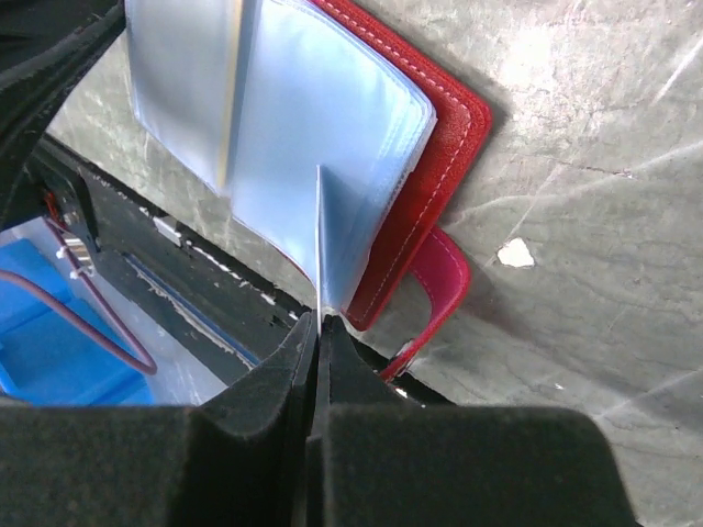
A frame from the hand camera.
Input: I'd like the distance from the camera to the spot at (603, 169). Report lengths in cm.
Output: I'd estimate 10.4 centimeters.
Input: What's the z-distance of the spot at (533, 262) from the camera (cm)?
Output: Its depth is about 12.6 centimeters.
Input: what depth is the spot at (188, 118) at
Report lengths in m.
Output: 0.191 meters from the camera.
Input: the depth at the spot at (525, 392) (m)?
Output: Roughly 0.151 meters from the viewpoint.
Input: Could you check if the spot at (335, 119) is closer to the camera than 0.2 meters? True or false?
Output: true
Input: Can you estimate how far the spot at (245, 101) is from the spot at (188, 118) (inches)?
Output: Estimated: 1.5 inches.
